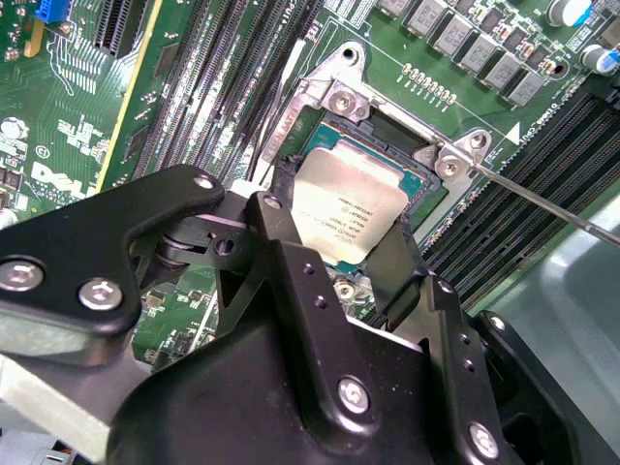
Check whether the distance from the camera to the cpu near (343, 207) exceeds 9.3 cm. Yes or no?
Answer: Yes
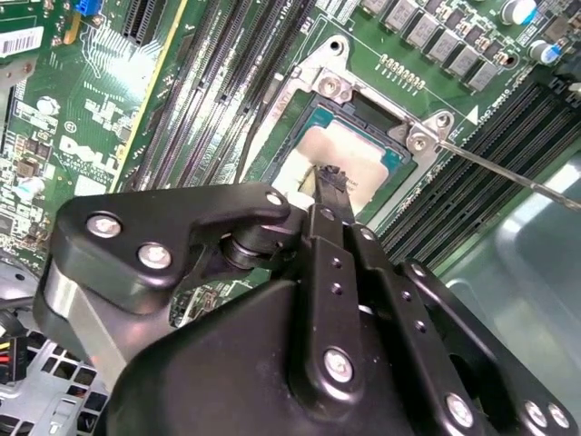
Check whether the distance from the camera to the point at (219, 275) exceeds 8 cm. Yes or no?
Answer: Yes
